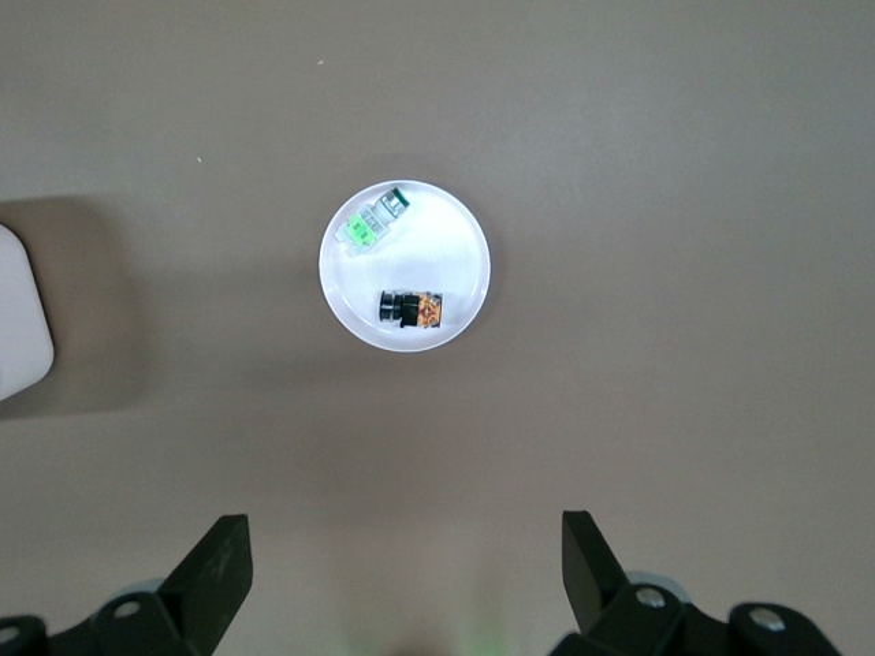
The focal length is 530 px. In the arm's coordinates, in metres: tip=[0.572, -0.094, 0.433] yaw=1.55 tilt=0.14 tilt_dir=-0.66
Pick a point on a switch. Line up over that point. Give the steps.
Switch: pixel (413, 310)
Going straight down, the gripper lands at: (459, 296)
Error right in the picture ≈ -0.048 m
Error up in the picture ≈ -0.012 m
Picture right, in the arm's axes = (cos(yaw), sin(yaw)) = (cos(1.55), sin(1.55)) = (0.021, 1.000)
Picture up, in the arm's axes = (-sin(yaw), cos(yaw)) = (-1.000, 0.021)
Move = error right × picture right + error up × picture up = -0.048 × (0.021, 1.000) + (-0.012) × (-1.000, 0.021) = (0.011, -0.048) m
New position = tip + move = (0.572, -0.094) + (0.011, -0.048) = (0.583, -0.142) m
Distance to move = √(0.011² + (-0.048)²) = 0.049 m
Lined up before the move (within 0.02 m)? 0.049 ≥ 0.02, so no
